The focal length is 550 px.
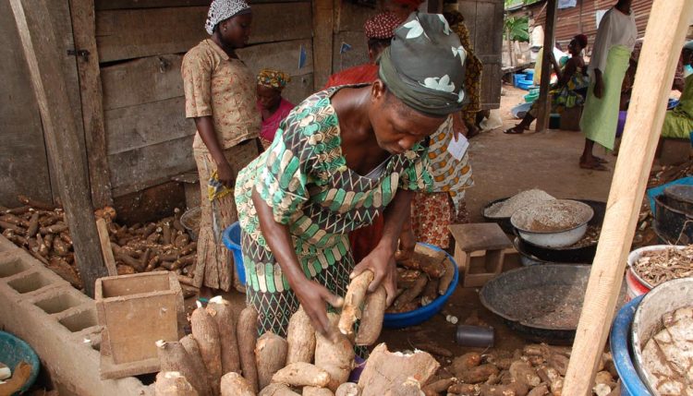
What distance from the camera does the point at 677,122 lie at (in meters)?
7.10

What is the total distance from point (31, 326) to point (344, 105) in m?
2.50

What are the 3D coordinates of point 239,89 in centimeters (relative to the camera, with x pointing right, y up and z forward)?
(-71, 73, 366)

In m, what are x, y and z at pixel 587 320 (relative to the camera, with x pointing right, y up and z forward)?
(0.68, -0.35, 1.54)

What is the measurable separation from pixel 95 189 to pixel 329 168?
3.52 m

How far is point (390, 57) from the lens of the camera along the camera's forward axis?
1.59 meters

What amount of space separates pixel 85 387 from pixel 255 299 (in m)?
1.25

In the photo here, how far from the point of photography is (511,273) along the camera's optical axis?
368 centimetres

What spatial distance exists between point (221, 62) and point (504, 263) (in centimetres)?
282

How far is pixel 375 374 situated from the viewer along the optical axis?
1449 mm

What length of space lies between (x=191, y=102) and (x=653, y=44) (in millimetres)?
2775

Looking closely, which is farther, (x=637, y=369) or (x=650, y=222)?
(x=650, y=222)

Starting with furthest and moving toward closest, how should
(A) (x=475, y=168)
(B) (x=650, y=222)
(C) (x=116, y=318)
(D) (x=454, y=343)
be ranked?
(A) (x=475, y=168)
(B) (x=650, y=222)
(D) (x=454, y=343)
(C) (x=116, y=318)

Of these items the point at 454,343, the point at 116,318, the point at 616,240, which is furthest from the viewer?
the point at 454,343

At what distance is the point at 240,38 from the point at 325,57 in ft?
9.08

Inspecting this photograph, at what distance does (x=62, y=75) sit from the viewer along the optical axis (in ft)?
10.3

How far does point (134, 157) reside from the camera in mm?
4836

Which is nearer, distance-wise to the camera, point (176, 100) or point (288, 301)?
point (288, 301)

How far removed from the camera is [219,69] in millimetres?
3553

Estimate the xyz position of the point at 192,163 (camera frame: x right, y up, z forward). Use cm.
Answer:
(-151, 34, 538)

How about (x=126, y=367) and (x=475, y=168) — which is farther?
(x=475, y=168)

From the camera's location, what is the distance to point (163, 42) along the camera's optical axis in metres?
4.76

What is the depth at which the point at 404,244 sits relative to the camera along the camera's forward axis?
109 inches
